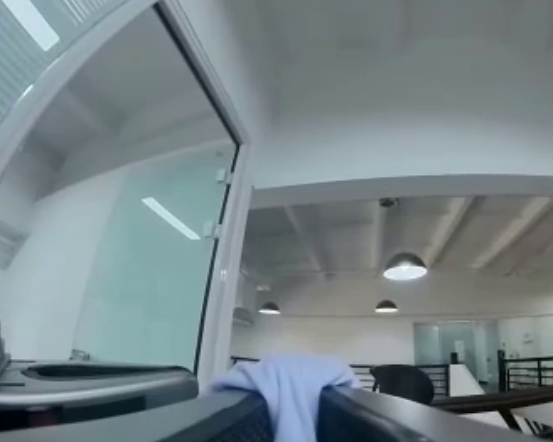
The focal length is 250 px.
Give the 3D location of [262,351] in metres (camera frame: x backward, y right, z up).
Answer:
(-6.381, -0.452, -3.544)

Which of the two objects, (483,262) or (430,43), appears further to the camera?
(483,262)

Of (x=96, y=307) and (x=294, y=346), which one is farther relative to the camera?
(x=294, y=346)

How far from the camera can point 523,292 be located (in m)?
4.765

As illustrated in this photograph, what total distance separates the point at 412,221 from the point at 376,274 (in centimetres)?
245.5

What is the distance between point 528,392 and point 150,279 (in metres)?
1.982

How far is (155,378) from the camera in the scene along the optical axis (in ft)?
0.381

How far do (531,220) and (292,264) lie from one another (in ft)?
17.339

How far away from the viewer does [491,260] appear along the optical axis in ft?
16.031

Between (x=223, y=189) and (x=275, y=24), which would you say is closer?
(x=223, y=189)

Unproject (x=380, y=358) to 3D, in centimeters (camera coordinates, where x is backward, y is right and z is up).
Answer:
(-542.7, 257.1, -341.3)

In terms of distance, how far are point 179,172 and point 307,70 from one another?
1.517 meters

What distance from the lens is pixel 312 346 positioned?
6.074 meters

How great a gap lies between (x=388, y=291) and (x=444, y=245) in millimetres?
1963

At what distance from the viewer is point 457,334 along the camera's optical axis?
5.088m

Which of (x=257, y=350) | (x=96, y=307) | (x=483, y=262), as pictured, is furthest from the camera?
(x=257, y=350)

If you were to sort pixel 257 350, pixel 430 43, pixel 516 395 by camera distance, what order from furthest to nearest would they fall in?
pixel 257 350
pixel 430 43
pixel 516 395

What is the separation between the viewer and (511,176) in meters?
1.130

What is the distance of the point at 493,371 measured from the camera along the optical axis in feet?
14.250

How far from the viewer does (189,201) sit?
142.2 centimetres

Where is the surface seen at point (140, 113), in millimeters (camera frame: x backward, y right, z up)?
(-2663, -1509, 1213)

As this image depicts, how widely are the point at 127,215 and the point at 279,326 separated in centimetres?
590.0

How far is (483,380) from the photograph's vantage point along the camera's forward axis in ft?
14.294
